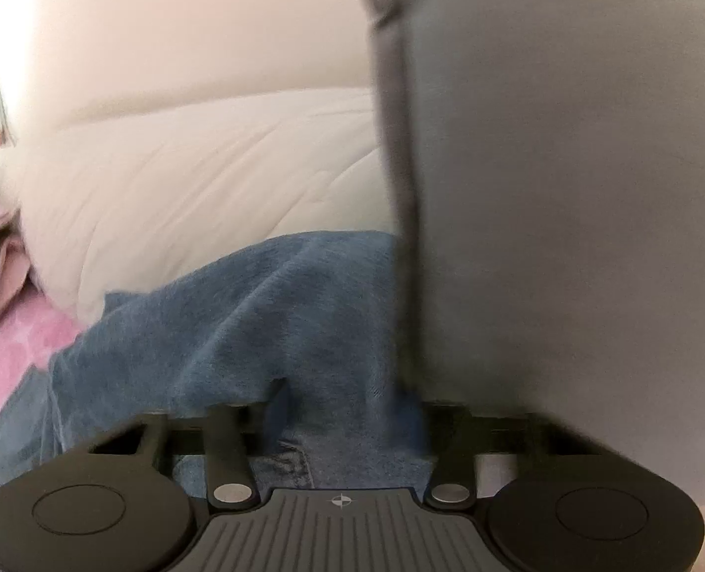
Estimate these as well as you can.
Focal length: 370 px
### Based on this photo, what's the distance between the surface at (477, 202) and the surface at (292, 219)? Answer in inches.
~4.3 in.

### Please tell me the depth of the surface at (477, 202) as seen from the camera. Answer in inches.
~4.2 in.

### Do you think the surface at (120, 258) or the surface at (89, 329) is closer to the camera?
The surface at (89, 329).

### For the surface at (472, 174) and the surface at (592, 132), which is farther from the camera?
The surface at (472, 174).

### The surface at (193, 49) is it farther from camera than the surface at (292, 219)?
Yes.

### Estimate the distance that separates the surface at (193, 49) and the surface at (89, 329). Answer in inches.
~12.7 in.

